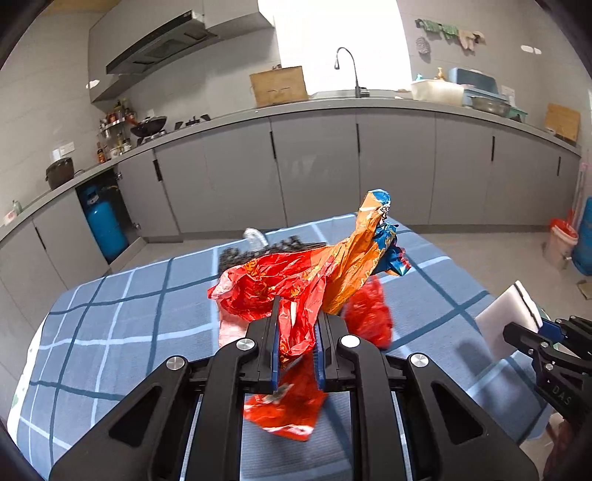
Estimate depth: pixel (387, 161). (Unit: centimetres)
104.6 cm or so.
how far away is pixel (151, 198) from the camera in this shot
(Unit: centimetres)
Maybe 139.1 cm.
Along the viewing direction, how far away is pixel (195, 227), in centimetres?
Roughly 147.1 cm from the viewpoint.
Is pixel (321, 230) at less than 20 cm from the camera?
No
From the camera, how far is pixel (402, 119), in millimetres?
906 mm or so.
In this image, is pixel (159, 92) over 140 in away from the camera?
No
